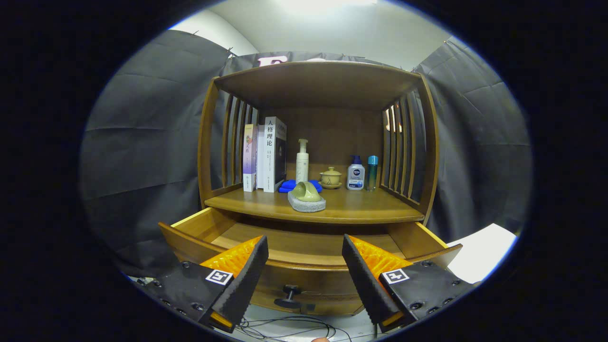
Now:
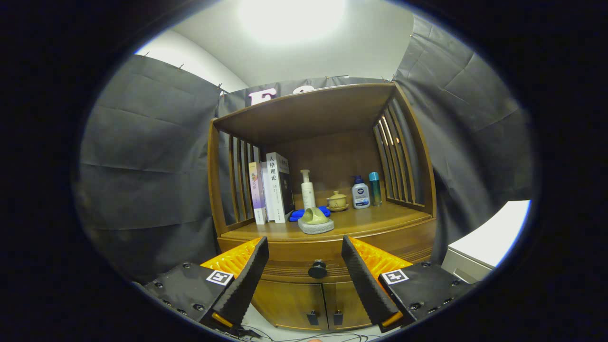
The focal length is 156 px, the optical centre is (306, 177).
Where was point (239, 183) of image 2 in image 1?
[232, 144]
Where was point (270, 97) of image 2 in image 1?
[279, 62]
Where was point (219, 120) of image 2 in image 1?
[221, 79]
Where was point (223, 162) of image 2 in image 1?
[218, 121]
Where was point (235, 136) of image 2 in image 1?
[235, 96]
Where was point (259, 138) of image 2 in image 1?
[260, 101]
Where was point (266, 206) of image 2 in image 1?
[256, 173]
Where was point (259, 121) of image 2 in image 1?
[263, 83]
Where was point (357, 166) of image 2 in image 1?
[357, 146]
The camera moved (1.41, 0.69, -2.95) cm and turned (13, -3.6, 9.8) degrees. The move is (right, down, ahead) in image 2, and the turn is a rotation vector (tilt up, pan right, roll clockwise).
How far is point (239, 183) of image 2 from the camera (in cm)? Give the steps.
Match in image 1: (232, 144)
Lens distortion: too large to triangulate
Depth by eye ≈ 51.4 cm
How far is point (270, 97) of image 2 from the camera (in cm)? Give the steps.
Match in image 1: (279, 62)
Lens distortion: too large to triangulate
Depth by eye ≈ 102.4 cm
